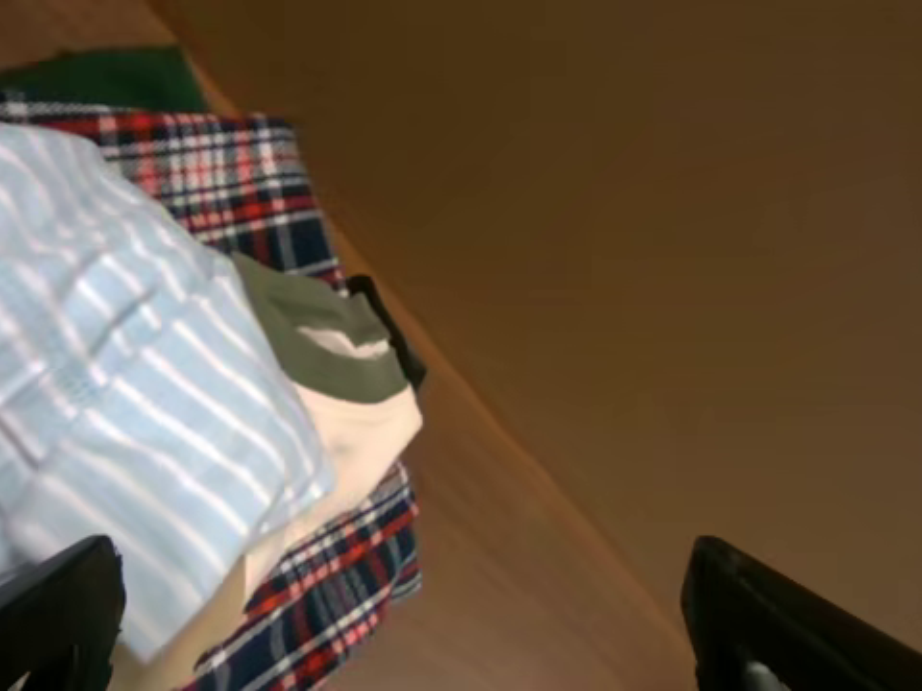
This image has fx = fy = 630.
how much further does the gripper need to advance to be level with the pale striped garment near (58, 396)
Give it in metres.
0.065 m
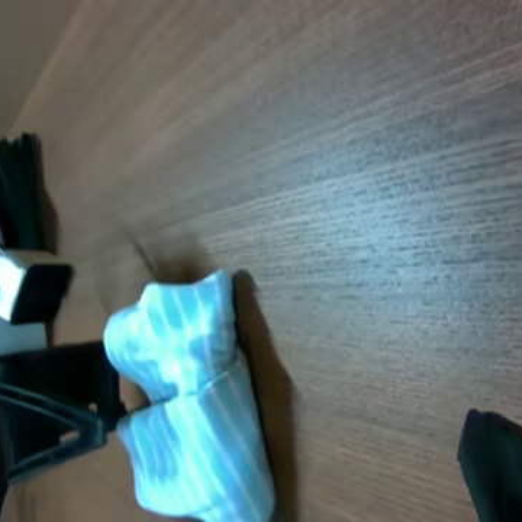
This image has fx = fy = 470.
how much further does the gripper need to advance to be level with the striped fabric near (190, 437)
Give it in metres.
0.102 m
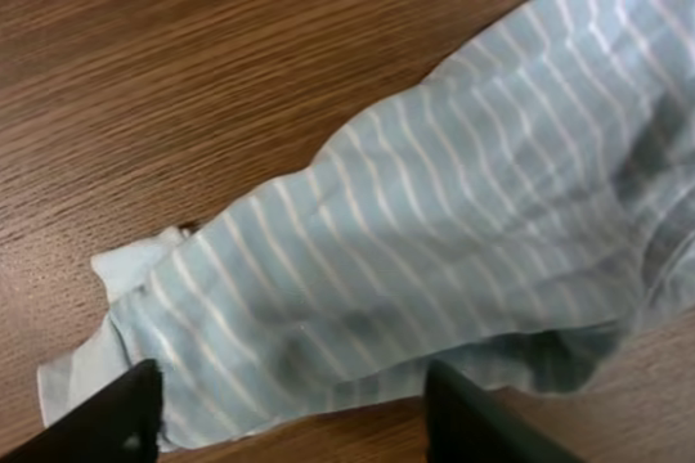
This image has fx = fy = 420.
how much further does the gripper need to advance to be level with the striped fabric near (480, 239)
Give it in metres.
0.060 m
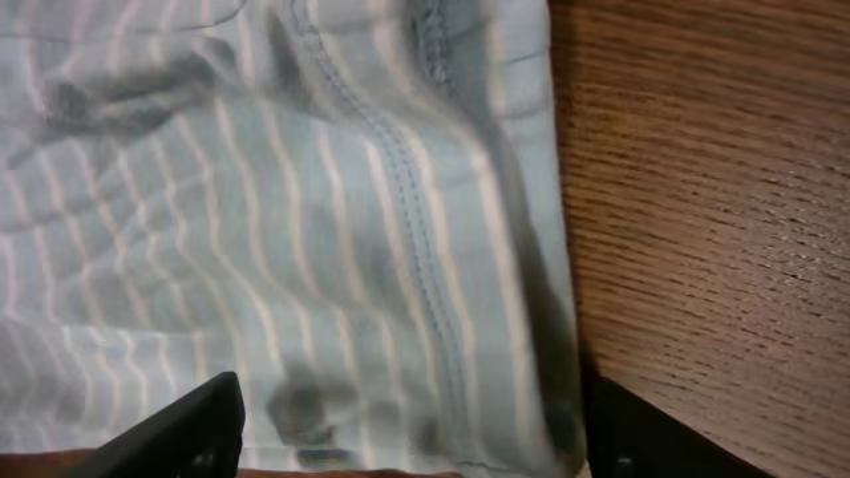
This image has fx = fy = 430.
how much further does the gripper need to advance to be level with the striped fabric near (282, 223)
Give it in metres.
0.017 m
